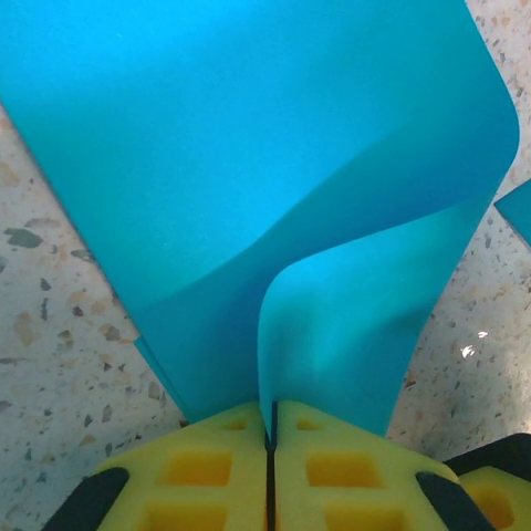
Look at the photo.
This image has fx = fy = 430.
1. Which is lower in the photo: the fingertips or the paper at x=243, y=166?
In the photo, the fingertips appear lower than the paper at x=243, y=166.
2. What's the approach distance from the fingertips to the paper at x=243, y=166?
1.6 cm in the pointing direction.
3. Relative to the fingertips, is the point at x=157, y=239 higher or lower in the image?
In the image, the point at x=157, y=239 appears higher than the fingertips.
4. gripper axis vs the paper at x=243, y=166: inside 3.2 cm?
no
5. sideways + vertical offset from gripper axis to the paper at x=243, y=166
Move the gripper 0.6 cm left and 5.2 cm up.
